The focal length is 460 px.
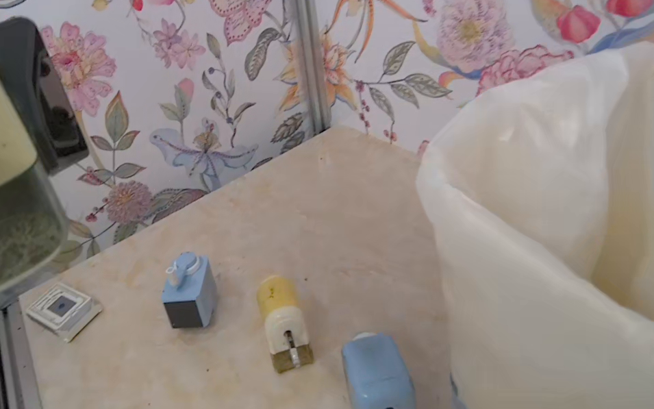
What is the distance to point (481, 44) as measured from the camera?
686 millimetres

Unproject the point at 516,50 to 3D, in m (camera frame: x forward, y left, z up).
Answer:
(0.654, -0.238, 0.190)

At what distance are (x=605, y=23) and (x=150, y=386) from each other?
65.4 cm

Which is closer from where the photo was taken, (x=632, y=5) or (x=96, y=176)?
(x=632, y=5)

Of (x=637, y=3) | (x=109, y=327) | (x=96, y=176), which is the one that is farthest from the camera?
(x=96, y=176)

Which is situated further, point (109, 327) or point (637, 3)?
point (109, 327)

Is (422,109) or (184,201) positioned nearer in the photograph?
(422,109)

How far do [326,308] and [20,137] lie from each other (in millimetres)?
538

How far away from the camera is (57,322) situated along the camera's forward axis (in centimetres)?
61.9

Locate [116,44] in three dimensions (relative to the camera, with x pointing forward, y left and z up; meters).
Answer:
(0.725, 0.363, 0.256)

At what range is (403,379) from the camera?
1.438ft

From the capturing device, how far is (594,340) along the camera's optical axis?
20.4 centimetres

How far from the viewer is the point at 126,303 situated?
66.6 cm

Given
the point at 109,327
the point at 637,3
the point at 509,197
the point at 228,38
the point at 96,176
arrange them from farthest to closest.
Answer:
the point at 228,38 > the point at 96,176 > the point at 109,327 > the point at 637,3 > the point at 509,197

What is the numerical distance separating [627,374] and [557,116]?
0.17m

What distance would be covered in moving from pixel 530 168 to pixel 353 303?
350 mm

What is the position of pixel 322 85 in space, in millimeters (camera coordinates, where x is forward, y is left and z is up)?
(983, 19, 238)

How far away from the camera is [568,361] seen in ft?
0.72

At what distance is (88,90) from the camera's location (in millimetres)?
721

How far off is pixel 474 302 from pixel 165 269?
1.846 ft

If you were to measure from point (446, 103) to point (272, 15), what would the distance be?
0.38 meters

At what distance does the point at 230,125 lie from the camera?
91.3 cm

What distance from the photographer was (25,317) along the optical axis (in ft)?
2.14
